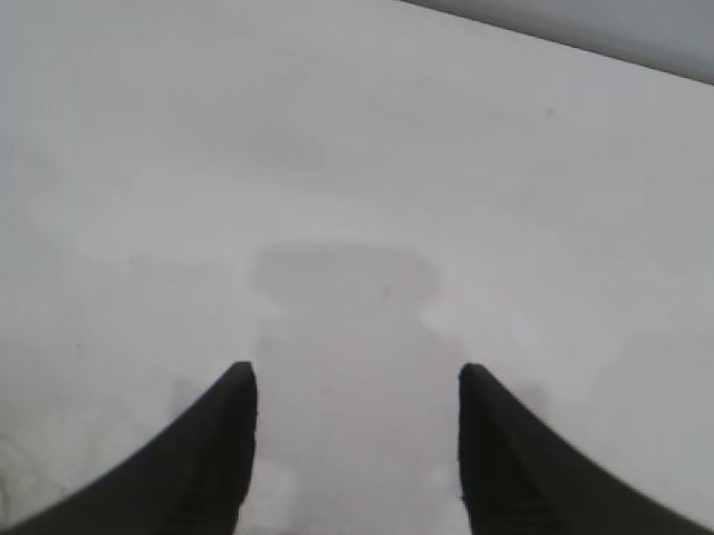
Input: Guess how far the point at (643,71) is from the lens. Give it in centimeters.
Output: I'd say 31.7 centimeters.
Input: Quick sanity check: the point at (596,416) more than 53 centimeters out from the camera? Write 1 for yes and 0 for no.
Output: 0
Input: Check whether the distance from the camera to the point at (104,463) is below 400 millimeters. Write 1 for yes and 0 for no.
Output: 1
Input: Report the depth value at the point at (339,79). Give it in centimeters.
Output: 30.8 centimeters from the camera.
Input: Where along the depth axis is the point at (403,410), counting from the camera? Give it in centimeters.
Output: The point at (403,410) sits about 27.8 centimeters away.
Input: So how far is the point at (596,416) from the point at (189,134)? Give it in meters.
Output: Around 0.249 meters.
